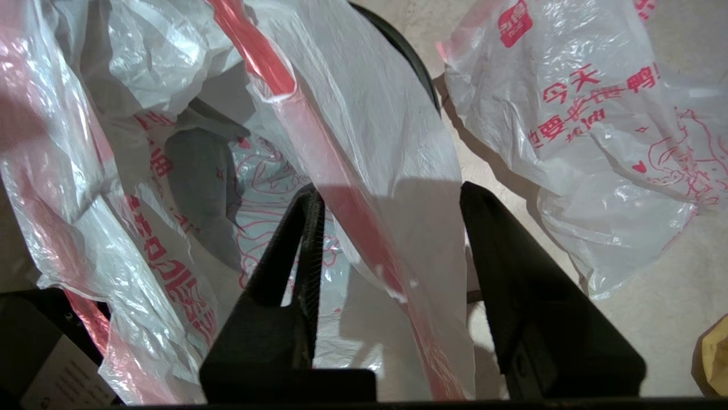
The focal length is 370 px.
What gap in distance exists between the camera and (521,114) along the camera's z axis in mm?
376

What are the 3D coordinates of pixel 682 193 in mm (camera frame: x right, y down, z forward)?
(355, -17, 399)

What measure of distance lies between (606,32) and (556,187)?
15.4 centimetres

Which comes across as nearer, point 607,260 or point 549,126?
point 549,126

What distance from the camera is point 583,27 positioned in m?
0.308

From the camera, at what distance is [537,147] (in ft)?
1.232

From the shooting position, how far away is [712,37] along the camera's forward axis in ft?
1.544

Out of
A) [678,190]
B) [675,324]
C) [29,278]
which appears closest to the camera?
[678,190]

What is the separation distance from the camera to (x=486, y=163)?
53.6 cm

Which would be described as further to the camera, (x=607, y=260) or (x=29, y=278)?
(x=29, y=278)

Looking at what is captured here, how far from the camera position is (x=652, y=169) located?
1.251 feet

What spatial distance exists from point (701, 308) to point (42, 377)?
79.1cm

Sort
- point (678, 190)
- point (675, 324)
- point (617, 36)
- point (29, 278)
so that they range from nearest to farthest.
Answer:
point (617, 36)
point (678, 190)
point (675, 324)
point (29, 278)

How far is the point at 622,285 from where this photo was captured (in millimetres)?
493

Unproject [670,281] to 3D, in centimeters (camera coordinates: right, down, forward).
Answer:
(41.1, 9.8, 48.2)

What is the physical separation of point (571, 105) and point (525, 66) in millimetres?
57

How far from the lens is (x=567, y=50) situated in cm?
31.8

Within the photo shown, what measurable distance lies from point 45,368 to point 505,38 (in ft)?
1.885

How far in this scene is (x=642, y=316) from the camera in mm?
488

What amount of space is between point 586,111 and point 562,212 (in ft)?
0.408

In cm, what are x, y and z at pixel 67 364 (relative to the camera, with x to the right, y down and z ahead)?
(-30.7, 16.1, 37.5)

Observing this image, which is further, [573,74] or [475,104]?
[475,104]

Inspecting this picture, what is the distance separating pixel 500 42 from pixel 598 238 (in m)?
0.267
